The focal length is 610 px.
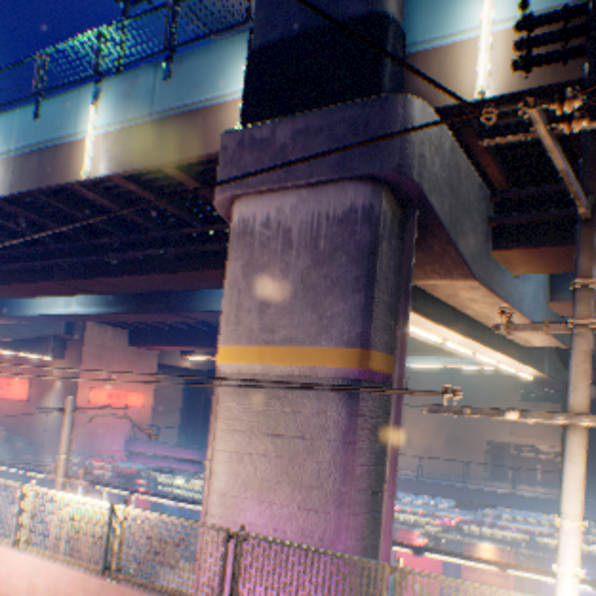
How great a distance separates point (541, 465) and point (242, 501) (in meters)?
44.6

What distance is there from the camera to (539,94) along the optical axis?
9870 mm

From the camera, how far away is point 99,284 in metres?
21.8

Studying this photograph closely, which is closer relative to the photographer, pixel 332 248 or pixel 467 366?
pixel 332 248

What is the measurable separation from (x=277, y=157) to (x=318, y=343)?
3.58 m

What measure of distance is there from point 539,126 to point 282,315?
6.82 m

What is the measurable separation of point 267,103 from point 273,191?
1.75 m

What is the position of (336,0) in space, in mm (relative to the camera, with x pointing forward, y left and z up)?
(11578, -737, 5186)

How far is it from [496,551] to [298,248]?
23.2 metres

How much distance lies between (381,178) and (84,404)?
36100 millimetres

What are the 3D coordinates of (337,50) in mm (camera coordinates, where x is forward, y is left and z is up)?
(11223, -750, 4222)

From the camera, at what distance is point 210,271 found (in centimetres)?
1796

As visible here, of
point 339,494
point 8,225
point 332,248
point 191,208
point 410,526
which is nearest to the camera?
point 339,494

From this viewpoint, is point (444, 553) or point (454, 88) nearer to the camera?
point (454, 88)

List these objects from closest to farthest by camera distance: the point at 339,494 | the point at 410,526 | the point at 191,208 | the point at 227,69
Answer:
the point at 339,494
the point at 227,69
the point at 191,208
the point at 410,526

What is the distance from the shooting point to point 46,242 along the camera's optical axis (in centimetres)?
2210

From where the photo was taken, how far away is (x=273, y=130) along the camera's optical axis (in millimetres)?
11619

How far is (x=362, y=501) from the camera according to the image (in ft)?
31.6

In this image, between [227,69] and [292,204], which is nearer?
[292,204]

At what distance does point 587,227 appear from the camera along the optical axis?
586 cm

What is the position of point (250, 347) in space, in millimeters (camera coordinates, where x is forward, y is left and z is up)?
(10964, 818, -944)

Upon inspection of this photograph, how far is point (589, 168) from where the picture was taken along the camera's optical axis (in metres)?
5.98

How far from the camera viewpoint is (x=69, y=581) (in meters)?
10.1
